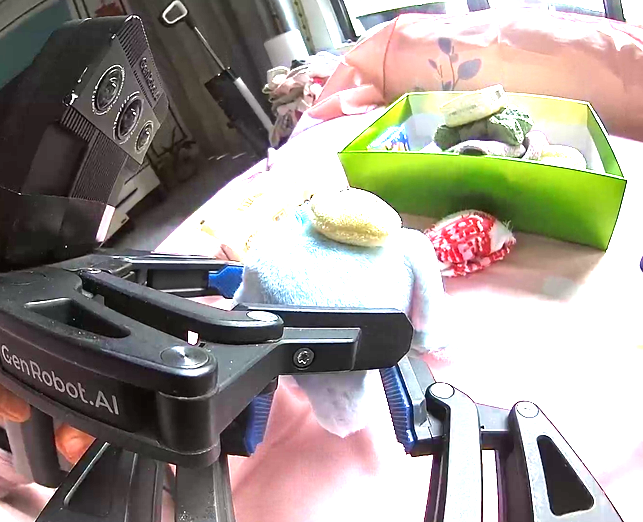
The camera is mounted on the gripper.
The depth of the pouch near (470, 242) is 19.2 centimeters.
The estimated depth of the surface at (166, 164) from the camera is 199.0 centimeters.
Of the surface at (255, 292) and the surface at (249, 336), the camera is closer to the surface at (249, 336).
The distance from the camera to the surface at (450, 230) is 20.0 centimeters.
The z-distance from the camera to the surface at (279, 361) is 6.4 centimeters.
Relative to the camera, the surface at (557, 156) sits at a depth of 20.2 centimeters.
